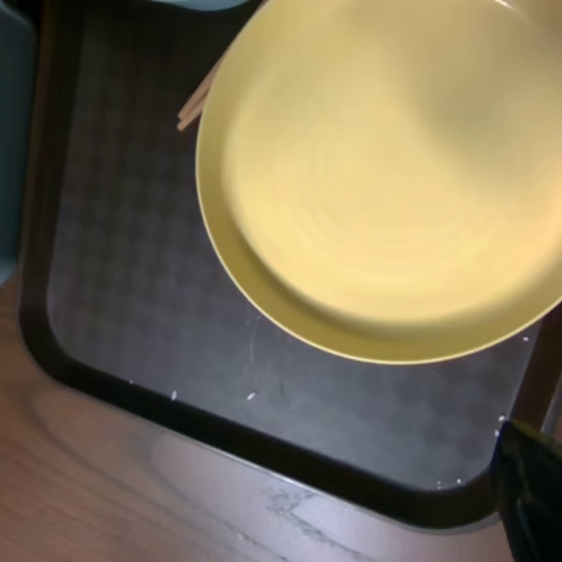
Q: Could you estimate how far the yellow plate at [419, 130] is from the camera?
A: 0.236 m.
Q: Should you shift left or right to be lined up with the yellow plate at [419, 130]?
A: Right.
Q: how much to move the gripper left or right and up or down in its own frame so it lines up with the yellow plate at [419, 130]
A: Right by 0.085 m; up by 0.036 m.
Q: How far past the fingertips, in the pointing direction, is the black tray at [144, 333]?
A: 0.190 m.
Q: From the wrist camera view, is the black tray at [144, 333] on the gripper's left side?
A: Yes.
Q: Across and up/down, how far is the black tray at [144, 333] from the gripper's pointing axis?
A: Left by 0.056 m; down by 0.084 m.
